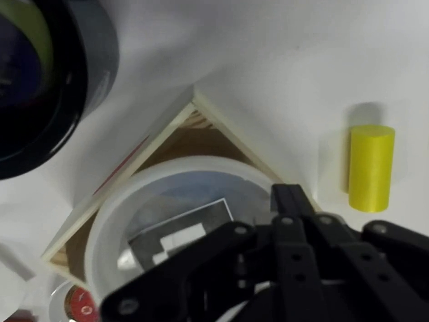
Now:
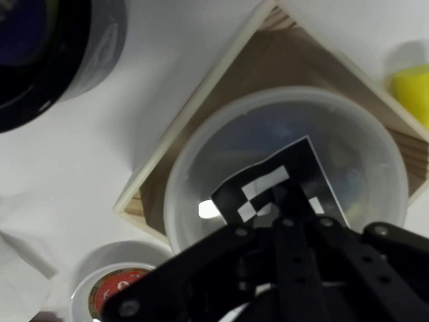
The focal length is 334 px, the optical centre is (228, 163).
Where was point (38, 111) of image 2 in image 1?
[34, 165]
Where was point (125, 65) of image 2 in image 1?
[112, 100]
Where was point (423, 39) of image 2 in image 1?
[379, 102]
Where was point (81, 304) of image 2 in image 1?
[58, 305]
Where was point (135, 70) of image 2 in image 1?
[121, 105]
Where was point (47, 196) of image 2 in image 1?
[30, 208]
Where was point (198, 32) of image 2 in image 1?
[182, 77]
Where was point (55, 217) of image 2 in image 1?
[36, 227]
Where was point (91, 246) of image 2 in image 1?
hidden
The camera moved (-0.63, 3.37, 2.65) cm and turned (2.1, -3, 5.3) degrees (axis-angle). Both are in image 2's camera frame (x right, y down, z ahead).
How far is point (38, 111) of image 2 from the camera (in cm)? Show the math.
In image 1: (34, 165)
Lens distortion: small
Corrected for the turn = (34, 165) rotated by (-2.1, 3, -5.3) degrees = (58, 194)
Shift in y = 194 - 111 = 83 px
Pixels from centre = 194 - 163 = 31 px
Depth = (focal length * move down - pixels from centre * move ahead) / shift = (334 * 3.37 - 31 * 2.65) / 83 = (1125.58 - 82.15) / 83 = 1043.43 / 83 = 12.6 cm
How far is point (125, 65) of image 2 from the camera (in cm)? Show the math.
In image 1: (112, 100)
Lens distortion: small
Corrected for the turn = (112, 100) rotated by (-2.1, 3, -5.3) degrees = (127, 123)
Shift in y = 123 - 65 = 58 px
Pixels from centre = 123 - 163 = -40 px
Depth = (focal length * move down - pixels from centre * move ahead) / shift = (334 * 3.37 - (-40) * 2.65) / 58 = (1125.58 - (-106)) / 58 = 1231.58 / 58 = 21.2 cm
